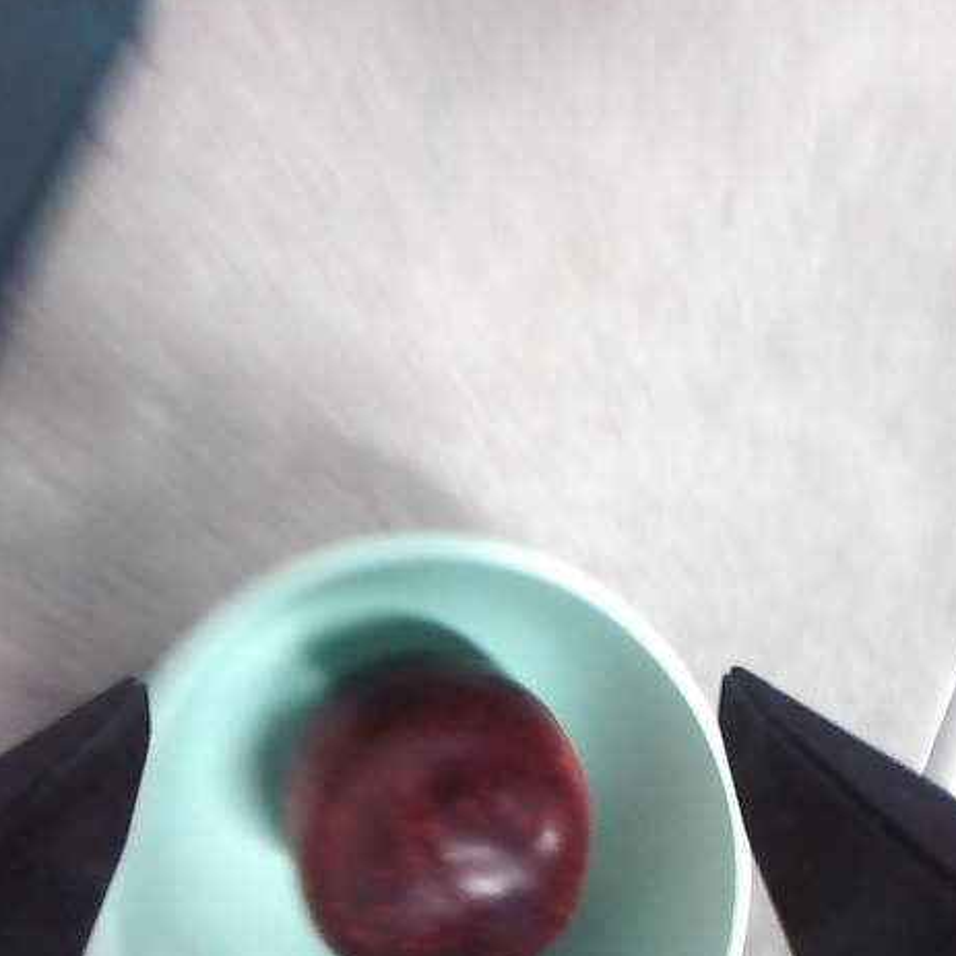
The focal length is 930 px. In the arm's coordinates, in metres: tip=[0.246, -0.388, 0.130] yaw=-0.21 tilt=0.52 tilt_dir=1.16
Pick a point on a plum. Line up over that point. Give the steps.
Plum: at (434, 814)
Where the gripper would land: (408, 671)
Gap right in the image ≈ 0.003 m
Gap up in the image ≈ -0.024 m
Image right, in the arm's axes = (cos(yaw), sin(yaw)) = (cos(-0.21), sin(-0.21)) = (0.978, -0.208)
Image up, in the arm's axes = (-sin(yaw), cos(yaw)) = (0.208, 0.978)
Move = gap right · image right + gap up · image up = 0.003 · (0.978, -0.208) + (-0.024) · (0.208, 0.978) = (-0.002, -0.024) m
Goal = tip + move = (0.246, -0.388) + (-0.002, -0.024) = (0.244, -0.412) m
Length of the move = √((-0.002)² + (-0.024)²) = 0.024 m
Lined up before moving (within 0.02 m)? 0.024 ≥ 0.02, so no
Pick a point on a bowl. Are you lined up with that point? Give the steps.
Bowl: at (651, 700)
Where the gripper would land: (408, 671)
Gap right in the image ≈ 0.048 m
Gap up in the image ≈ -0.006 m
Image right, in the arm's axes = (cos(yaw), sin(yaw)) = (cos(-0.21), sin(-0.21)) = (0.978, -0.208)
Image up, in the arm's axes = (-sin(yaw), cos(yaw)) = (0.208, 0.978)
Move = gap right · image right + gap up · image up = 0.048 · (0.978, -0.208) + (-0.006) · (0.208, 0.978) = (0.046, -0.016) m
Goal = tip + move = (0.246, -0.388) + (0.046, -0.016) = (0.292, -0.404) m
Length of the move = √(0.046² + (-0.016)²) = 0.049 m
Lined up (within 0.02 m)? 0.049 ≥ 0.02, so no
